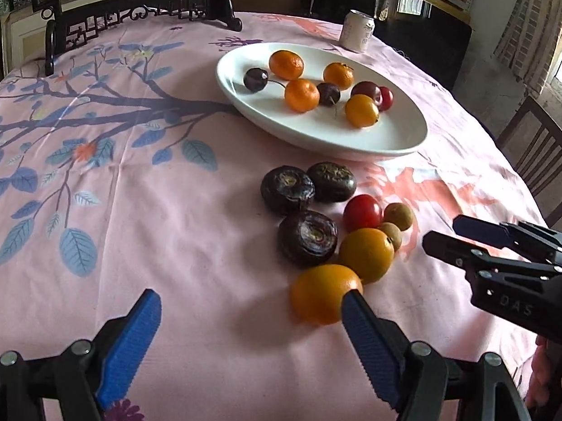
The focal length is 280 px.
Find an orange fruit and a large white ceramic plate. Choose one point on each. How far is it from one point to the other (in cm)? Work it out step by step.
Orange fruit: pixel (319, 290), depth ≈ 14.4 cm
Large white ceramic plate: pixel (402, 130), depth ≈ 28.9 cm
Offset across the image ≈ 20.7 cm
Depth offset = 28.9 − 14.4 = 14.5 cm
Total distance = √(offset across the image² + depth offset²) = √(20.7² + 14.5²) = 25.3 cm
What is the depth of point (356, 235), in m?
0.166
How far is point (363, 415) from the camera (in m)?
0.121
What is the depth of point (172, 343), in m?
0.142
